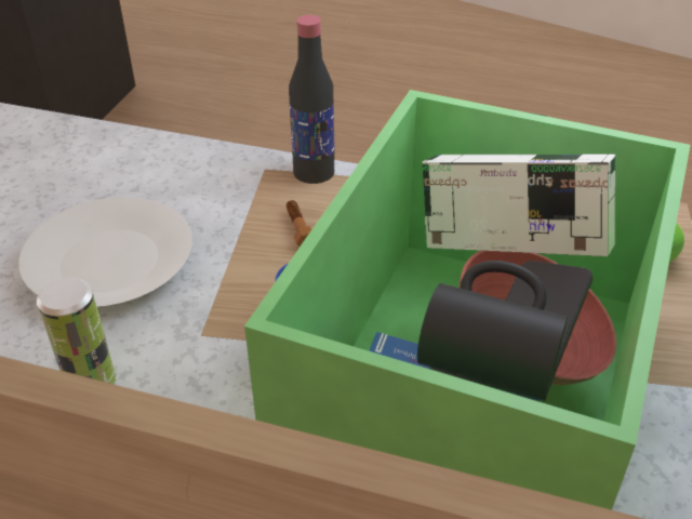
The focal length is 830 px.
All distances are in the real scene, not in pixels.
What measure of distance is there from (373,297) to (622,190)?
29.8 centimetres

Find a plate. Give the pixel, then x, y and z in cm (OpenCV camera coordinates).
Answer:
(108, 248), at (-30.4, -1.5, 106.5)

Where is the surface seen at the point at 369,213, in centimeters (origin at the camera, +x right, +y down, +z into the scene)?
(2.4, -4.7, 86.1)

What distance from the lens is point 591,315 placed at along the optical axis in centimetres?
87.1

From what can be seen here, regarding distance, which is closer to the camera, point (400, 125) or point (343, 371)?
point (343, 371)

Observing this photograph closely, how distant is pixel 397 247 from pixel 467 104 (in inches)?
7.76

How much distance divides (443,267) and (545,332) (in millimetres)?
393

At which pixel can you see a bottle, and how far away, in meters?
(311, 107), 1.094 meters

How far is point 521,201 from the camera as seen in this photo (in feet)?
2.71

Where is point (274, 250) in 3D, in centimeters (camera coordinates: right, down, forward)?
(-9.2, -1.2, 106.6)

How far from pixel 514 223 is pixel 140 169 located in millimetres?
602

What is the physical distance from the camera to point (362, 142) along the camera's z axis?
9.549 ft

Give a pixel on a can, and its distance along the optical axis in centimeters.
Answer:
(76, 329), 81.1 centimeters

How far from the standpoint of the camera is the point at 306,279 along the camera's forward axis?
729mm

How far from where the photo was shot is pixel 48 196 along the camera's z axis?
1156 mm

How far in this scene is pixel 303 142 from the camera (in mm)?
1132

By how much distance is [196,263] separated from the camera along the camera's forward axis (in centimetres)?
104.8

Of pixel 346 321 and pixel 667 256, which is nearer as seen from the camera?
pixel 667 256

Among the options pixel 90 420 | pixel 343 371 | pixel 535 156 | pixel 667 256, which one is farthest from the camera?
pixel 535 156

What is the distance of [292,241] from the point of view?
3.540ft

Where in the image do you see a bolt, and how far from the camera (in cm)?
(297, 222), 107.8 cm
